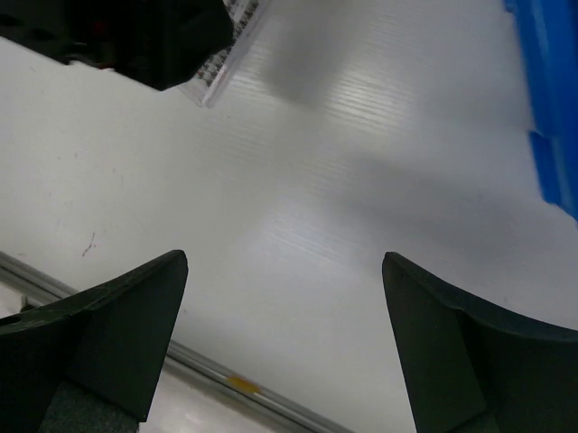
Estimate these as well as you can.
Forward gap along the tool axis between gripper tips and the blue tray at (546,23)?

Approximately 9.6 centimeters.

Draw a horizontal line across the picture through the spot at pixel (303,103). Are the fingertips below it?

Yes.

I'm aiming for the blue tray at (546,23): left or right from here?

Right, I think.

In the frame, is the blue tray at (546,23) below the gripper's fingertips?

No.

